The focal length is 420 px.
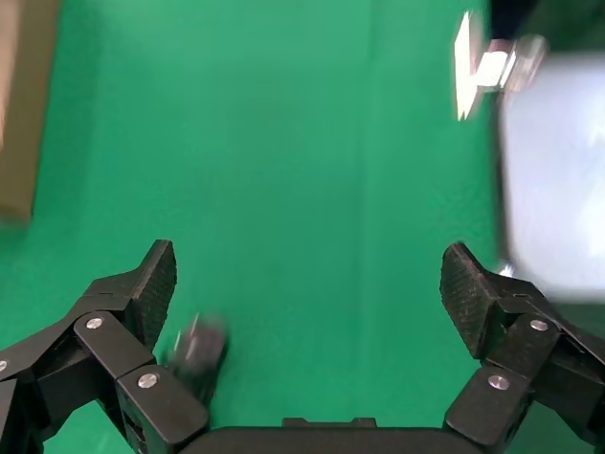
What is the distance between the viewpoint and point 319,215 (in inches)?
13.38

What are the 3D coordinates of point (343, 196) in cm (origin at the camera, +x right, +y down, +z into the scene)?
(3.3, -2.4, 34.2)

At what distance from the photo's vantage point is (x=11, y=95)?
12.31 inches

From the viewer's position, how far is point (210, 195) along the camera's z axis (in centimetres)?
34.1

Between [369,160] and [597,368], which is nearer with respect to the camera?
[597,368]

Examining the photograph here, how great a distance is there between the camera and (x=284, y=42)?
1.200 feet

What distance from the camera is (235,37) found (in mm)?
366

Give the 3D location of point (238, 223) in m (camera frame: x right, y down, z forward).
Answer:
(-0.052, -0.003, 0.338)

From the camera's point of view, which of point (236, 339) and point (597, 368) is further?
point (236, 339)

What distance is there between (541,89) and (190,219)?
312 mm

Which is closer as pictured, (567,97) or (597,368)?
(597,368)

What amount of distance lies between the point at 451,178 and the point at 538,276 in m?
0.10

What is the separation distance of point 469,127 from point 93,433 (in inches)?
15.31

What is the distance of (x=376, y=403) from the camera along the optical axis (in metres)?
0.32

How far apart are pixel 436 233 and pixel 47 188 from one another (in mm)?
325

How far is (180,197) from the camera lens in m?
0.34

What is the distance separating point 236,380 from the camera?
320mm

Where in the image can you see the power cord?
(198, 349)
